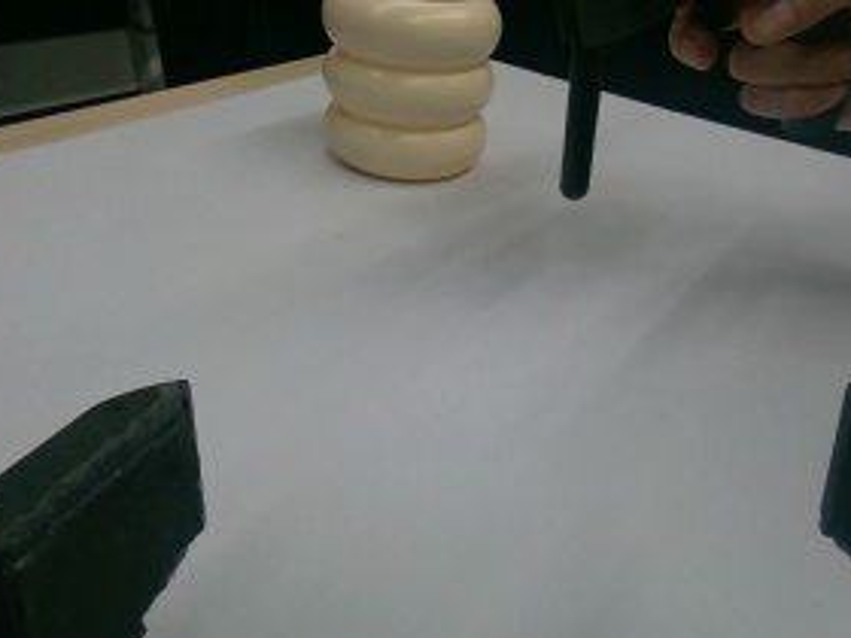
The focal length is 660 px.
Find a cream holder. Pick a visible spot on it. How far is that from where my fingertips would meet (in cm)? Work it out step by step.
Where the fingertips would meet: at (512, 402), depth ~ 11.2 cm
Cream holder: at (405, 65), depth ~ 35.5 cm
Forward = object depth - fingertip depth = 35.5 - 11.2 = 24.3 cm
Right of the fingertips ~ -3.5 cm
Down from the fingertips ~ -16.8 cm
Distance = sqrt(forward**2 + right**2 + down**2) = sqrt(24.3**2 + (-3.5)**2 + (-16.8)**2) = 29.7 cm
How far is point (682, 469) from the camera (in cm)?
23.4
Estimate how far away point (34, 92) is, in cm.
156.4
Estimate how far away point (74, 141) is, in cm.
40.3
